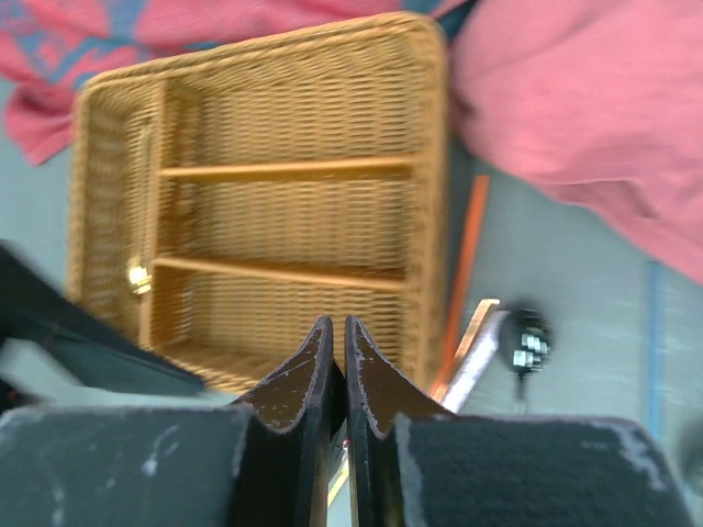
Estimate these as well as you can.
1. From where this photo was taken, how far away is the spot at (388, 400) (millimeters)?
79
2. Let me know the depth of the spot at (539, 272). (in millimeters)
316
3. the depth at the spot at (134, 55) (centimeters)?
42.4
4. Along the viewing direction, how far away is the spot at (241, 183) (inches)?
16.8
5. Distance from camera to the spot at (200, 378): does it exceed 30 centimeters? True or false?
False
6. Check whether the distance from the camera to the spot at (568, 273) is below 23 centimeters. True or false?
False
